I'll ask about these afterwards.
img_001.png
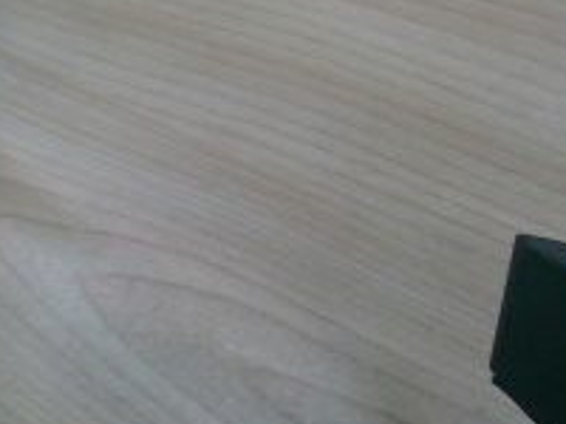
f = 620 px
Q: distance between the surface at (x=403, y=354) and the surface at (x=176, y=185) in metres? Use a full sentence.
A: The straight-line distance between the surface at (x=403, y=354) and the surface at (x=176, y=185) is 0.061 m.
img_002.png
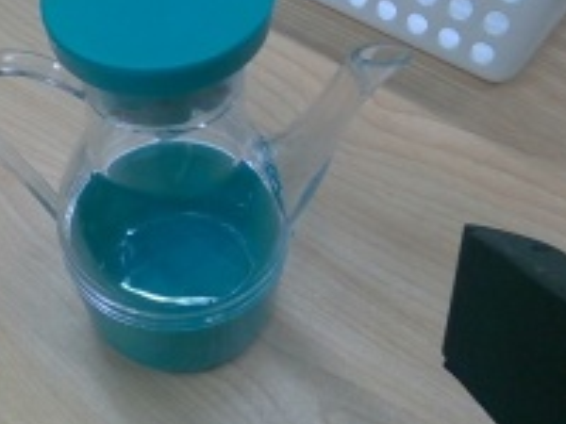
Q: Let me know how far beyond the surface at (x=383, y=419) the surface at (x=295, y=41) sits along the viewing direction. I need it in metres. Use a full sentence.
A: The range offset of the surface at (x=295, y=41) beyond the surface at (x=383, y=419) is 0.089 m.
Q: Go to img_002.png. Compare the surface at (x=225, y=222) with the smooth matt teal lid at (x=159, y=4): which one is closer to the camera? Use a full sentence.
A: In the depth comparison of the surface at (x=225, y=222) and the smooth matt teal lid at (x=159, y=4), the closer one is the smooth matt teal lid at (x=159, y=4).
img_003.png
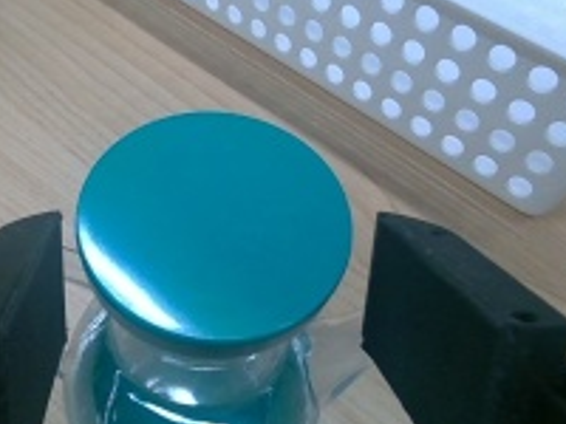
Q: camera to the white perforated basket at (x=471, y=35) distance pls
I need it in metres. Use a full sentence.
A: In this image, the depth of the white perforated basket at (x=471, y=35) is roughly 0.218 m.
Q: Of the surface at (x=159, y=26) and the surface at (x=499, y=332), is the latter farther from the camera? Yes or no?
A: no
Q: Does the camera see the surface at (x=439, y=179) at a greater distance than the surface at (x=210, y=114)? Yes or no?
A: yes
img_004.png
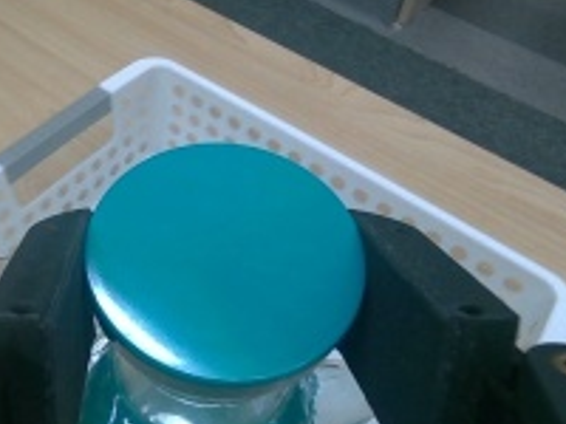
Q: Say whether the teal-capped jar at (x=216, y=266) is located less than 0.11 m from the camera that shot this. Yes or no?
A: yes
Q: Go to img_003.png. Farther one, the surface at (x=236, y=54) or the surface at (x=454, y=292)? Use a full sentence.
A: Between the surface at (x=454, y=292) and the surface at (x=236, y=54), the one that lies farther from the camera is the surface at (x=236, y=54).
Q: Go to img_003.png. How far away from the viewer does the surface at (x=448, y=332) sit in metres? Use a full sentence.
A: The surface at (x=448, y=332) sits 0.086 m from the camera.
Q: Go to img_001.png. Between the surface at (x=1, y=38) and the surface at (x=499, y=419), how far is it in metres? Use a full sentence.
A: The 3D distance between the surface at (x=499, y=419) and the surface at (x=1, y=38) comes to 0.149 m.
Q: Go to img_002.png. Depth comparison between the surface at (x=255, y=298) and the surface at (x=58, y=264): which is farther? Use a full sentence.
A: For the surface at (x=255, y=298) versus the surface at (x=58, y=264), the deeper object is the surface at (x=58, y=264).
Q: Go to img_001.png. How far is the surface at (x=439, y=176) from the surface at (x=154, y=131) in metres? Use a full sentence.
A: The estimated distance from the surface at (x=154, y=131) to the surface at (x=439, y=176) is 0.068 m.
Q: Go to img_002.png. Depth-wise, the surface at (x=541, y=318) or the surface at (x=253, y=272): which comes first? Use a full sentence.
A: Comparing the surface at (x=541, y=318) with the surface at (x=253, y=272), the nearer to the camera is the surface at (x=541, y=318).
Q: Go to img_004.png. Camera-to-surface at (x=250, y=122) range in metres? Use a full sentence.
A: The surface at (x=250, y=122) sits 0.357 m from the camera.
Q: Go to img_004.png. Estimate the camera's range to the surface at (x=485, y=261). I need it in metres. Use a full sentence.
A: In camera coordinates, the surface at (x=485, y=261) has a depth of 0.324 m.
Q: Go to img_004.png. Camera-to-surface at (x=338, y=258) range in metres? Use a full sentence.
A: The z-distance from the camera to the surface at (x=338, y=258) is 0.089 m.
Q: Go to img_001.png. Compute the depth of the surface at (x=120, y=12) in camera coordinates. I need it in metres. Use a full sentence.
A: The photo places the surface at (x=120, y=12) at a depth of 0.167 m.
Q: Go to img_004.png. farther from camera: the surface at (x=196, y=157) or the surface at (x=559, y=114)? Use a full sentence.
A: Of the pair the surface at (x=196, y=157) and the surface at (x=559, y=114), the one farther out is the surface at (x=559, y=114).
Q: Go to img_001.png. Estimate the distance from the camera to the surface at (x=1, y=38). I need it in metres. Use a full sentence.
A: The distance between the lens and the surface at (x=1, y=38) is 0.158 m.
